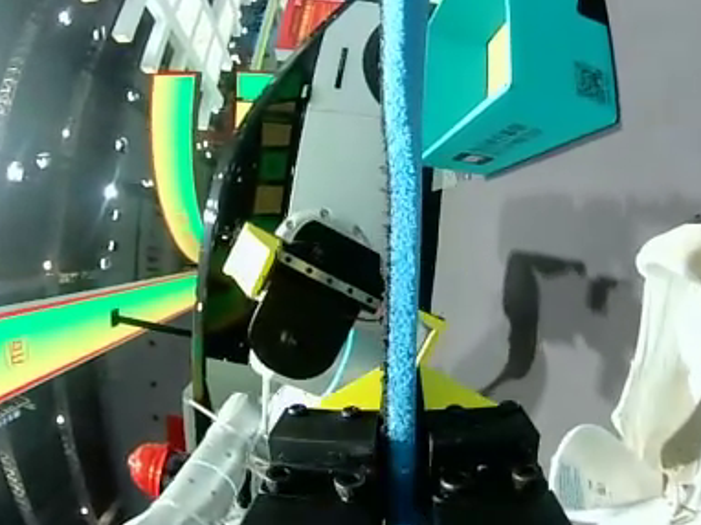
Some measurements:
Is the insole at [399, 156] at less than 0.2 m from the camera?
Yes.

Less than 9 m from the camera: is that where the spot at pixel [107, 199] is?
Yes.

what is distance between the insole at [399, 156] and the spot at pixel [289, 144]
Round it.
About 2.8 m.

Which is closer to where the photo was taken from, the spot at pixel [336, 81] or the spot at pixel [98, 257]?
The spot at pixel [336, 81].

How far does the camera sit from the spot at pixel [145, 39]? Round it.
About 5.8 m.

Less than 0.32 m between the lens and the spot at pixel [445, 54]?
No.

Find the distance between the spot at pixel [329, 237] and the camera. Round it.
About 0.3 m.

